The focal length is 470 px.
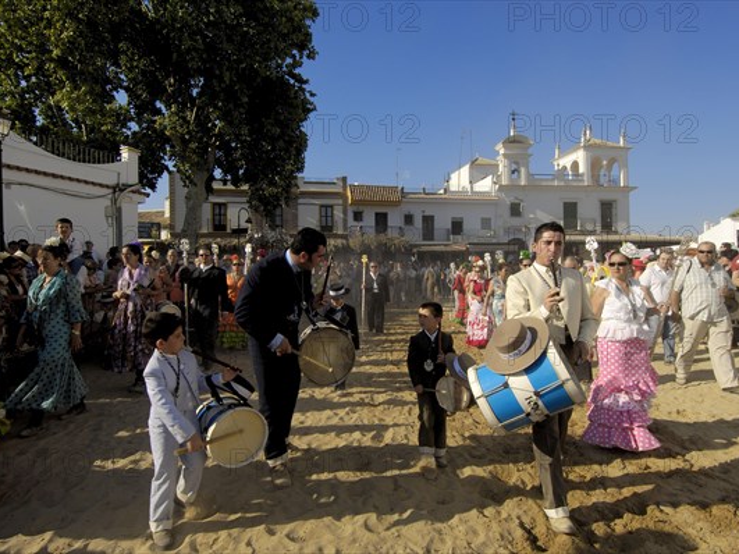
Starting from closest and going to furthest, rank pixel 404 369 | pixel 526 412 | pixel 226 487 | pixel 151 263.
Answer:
pixel 526 412 → pixel 226 487 → pixel 151 263 → pixel 404 369

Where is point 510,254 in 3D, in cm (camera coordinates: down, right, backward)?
(-184, 1126, -3796)

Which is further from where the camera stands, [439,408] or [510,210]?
[510,210]

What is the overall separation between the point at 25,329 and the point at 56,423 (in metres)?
1.08

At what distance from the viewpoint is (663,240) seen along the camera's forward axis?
39.4 metres

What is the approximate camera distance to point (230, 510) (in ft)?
11.3

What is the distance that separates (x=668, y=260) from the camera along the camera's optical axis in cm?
880

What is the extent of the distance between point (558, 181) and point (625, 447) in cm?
4000

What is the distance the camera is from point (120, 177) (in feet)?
53.4

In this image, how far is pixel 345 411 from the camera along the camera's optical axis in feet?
18.8

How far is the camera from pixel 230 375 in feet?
11.1

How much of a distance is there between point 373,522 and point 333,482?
2.18ft

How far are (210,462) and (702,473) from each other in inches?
172

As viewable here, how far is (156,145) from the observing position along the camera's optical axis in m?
19.4

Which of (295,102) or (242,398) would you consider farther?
(295,102)

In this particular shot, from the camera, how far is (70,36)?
16177 millimetres

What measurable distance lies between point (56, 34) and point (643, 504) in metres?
20.7

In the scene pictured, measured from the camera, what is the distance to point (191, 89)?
62.0 feet

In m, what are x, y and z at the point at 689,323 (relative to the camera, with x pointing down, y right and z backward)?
(0.68, 4.63, -6.88)

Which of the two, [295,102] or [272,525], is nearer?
[272,525]

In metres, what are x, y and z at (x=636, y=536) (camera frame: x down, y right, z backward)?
(1.80, 1.85, -3.29)

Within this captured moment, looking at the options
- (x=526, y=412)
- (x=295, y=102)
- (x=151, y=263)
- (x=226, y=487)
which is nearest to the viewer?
(x=526, y=412)

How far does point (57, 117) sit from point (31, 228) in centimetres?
950
